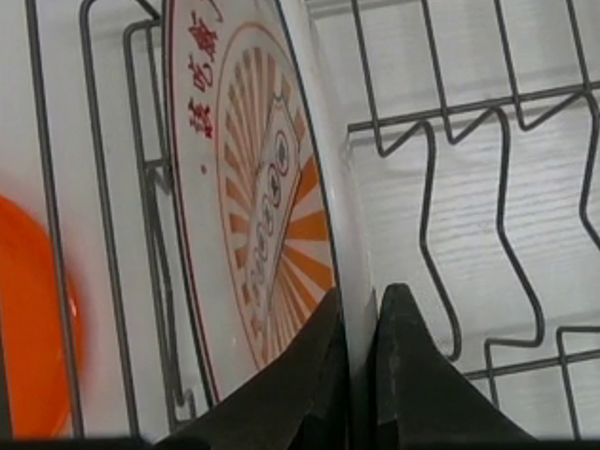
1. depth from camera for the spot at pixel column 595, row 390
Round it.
31 cm
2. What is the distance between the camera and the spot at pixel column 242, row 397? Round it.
9 cm
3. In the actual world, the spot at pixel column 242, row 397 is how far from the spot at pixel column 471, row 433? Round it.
3 cm
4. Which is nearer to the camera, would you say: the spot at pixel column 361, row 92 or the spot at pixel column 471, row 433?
the spot at pixel column 471, row 433
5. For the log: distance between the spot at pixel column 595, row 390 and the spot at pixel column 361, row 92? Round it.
17 cm
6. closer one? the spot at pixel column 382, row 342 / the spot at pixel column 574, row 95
the spot at pixel column 382, row 342
